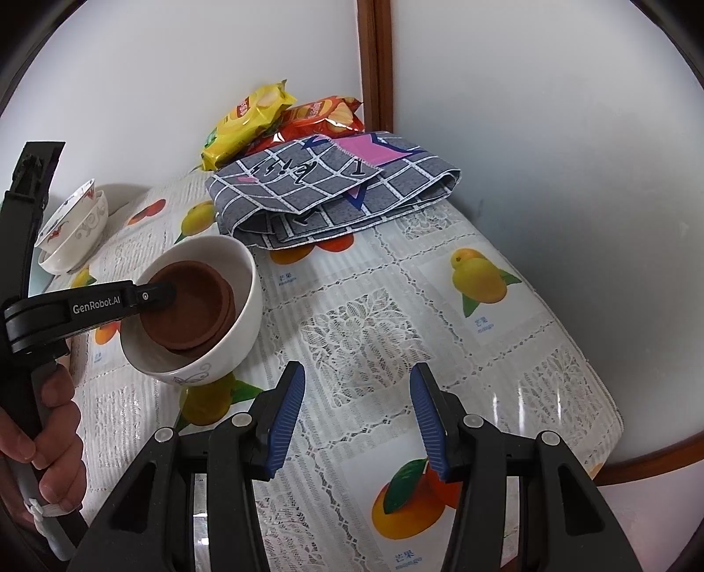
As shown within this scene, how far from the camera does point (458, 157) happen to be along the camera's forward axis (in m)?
0.394

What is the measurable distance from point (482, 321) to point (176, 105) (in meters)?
0.602

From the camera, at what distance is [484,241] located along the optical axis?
0.254 m

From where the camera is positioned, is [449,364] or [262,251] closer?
[449,364]

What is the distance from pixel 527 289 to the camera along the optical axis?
21.5cm

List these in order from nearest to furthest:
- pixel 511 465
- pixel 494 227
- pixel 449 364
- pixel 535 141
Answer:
pixel 511 465 < pixel 449 364 < pixel 535 141 < pixel 494 227

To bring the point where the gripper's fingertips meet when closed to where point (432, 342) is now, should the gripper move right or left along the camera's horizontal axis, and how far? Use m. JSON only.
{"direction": "right", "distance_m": 0.053}

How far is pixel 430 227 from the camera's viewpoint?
0.264 meters

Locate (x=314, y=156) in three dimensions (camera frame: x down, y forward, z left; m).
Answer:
(-0.177, 0.300, 0.053)

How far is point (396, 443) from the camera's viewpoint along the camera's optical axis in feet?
0.497

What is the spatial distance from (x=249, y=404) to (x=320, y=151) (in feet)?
0.959

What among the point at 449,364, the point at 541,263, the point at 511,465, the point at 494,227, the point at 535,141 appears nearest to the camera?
the point at 511,465

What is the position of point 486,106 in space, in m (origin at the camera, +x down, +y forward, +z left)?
(-0.276, 0.281, -0.184)

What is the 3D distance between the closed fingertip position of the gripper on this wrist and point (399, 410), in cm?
5.5

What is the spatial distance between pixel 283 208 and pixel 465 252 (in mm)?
173

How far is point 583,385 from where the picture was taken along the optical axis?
15.8 centimetres

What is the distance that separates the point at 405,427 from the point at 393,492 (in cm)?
4.4

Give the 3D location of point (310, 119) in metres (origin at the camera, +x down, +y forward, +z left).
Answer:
(-0.279, 0.346, 0.072)

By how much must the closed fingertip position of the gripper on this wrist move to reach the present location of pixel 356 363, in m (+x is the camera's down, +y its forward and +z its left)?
(0.007, 0.056, 0.002)

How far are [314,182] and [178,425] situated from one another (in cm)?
27.1

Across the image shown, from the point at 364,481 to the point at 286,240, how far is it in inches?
7.98

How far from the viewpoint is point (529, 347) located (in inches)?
7.05

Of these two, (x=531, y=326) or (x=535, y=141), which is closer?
(x=531, y=326)

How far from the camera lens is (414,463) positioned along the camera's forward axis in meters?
0.142

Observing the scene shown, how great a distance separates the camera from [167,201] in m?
0.355

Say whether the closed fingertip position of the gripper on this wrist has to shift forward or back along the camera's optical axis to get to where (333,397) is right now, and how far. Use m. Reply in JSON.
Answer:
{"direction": "forward", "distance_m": 0.045}

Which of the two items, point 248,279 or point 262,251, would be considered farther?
point 262,251
